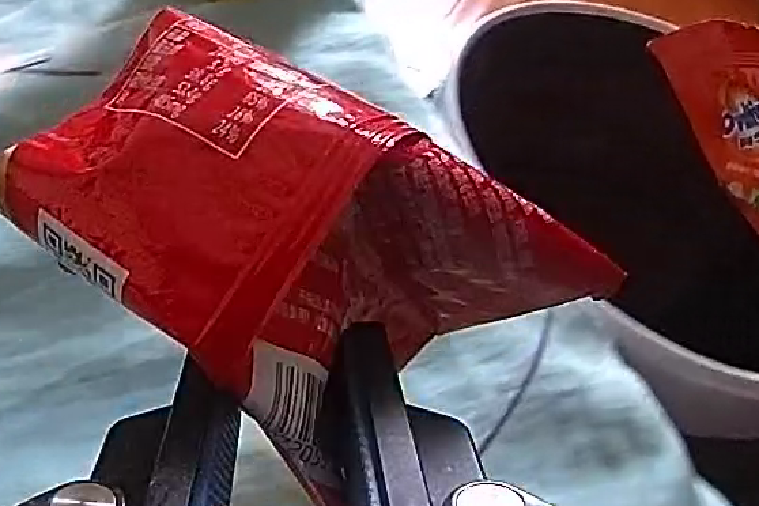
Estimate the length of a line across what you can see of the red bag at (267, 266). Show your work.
True span ≈ 3.9 cm
Endpoints: (188, 353), (401, 121)
Span in pixels = sqrt((401 - 188)^2 + (353 - 121)^2) = 315 px
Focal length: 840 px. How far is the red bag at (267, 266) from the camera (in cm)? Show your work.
Distance from the camera = focal length * true span / span in pixels = 840 * 3.9 / 315 = 10.4 cm
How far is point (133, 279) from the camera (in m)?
0.100
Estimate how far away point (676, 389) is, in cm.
20.9
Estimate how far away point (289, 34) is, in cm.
25.8
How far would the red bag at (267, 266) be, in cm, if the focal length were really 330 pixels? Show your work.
Distance from the camera = focal length * true span / span in pixels = 330 * 3.9 / 315 = 4.1 cm
